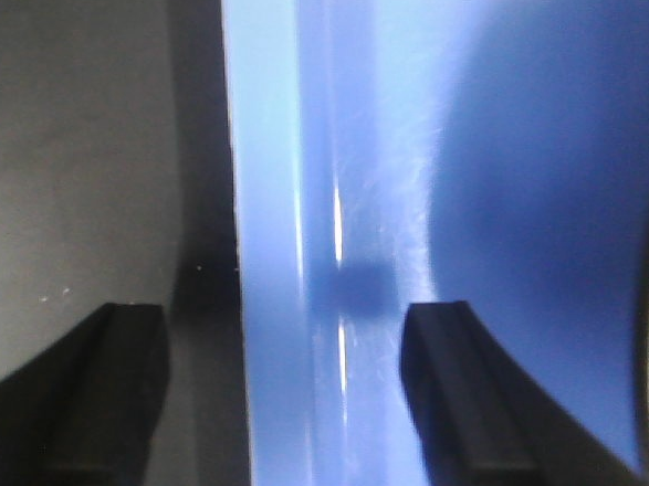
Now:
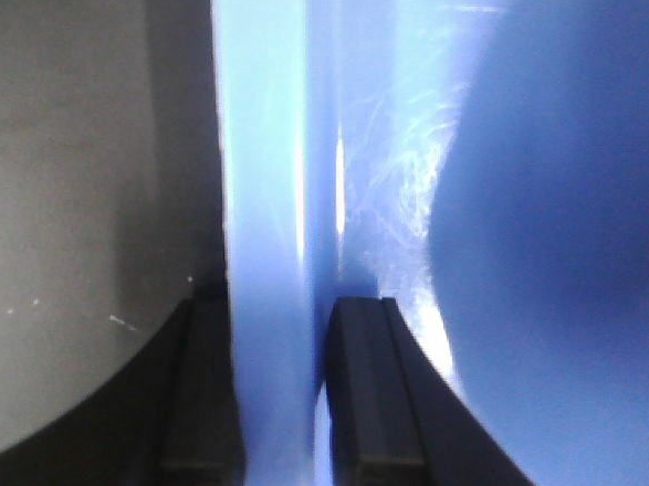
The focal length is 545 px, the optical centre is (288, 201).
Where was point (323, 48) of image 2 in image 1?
[316, 63]
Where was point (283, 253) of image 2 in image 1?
[283, 215]
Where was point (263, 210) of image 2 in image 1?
[267, 180]
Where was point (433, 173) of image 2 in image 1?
[416, 171]
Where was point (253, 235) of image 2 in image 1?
[260, 201]
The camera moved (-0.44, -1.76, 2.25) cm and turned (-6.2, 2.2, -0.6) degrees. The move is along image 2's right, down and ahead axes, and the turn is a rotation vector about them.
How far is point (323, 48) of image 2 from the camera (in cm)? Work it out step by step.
Match in image 1: (316, 63)
Lens distortion: small
With the camera's turn undone = (316, 63) rotated by (6.2, -2.2, 0.6) degrees = (297, -1)
Parallax in y = -1 - 48 = -49 px
Pixels from centre = -1 - 201 = -202 px
Depth = (focal length * move down - pixels from centre * move ahead) / parallax = (545 * (-1.76) - (-202) * 2.25) / (-49) = (-959.2 - (-454.5)) / (-49) = -504.7 / (-49) = 10.3 cm
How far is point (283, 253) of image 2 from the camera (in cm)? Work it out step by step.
Match in image 1: (283, 215)
Lens distortion: small
With the camera's turn undone = (283, 215) rotated by (6.2, -2.2, 0.6) degrees = (262, 156)
Parallax in y = 156 - 253 = -97 px
Pixels from centre = 156 - 201 = -45 px
Depth = (focal length * move down - pixels from centre * move ahead) / parallax = (545 * (-1.76) - (-45) * 2.25) / (-97) = (-959.2 - (-101.25)) / (-97) = -857.95 / (-97) = 8.8 cm
